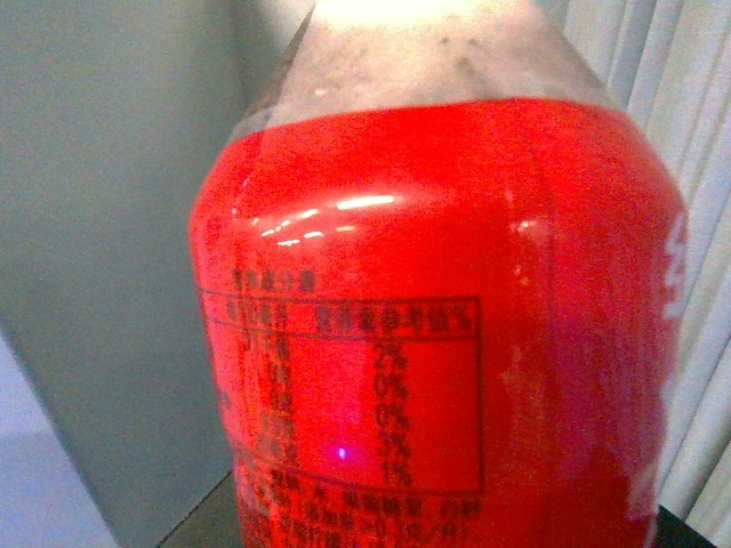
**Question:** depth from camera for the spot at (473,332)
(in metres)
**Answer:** 0.059

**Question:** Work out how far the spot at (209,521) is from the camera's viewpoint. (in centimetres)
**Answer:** 5.9

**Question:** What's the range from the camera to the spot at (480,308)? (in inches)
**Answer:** 2.3

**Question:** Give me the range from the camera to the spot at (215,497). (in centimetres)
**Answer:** 6.4

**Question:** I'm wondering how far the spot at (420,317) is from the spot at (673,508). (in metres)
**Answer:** 0.492

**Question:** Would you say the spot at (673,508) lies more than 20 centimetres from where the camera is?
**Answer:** Yes

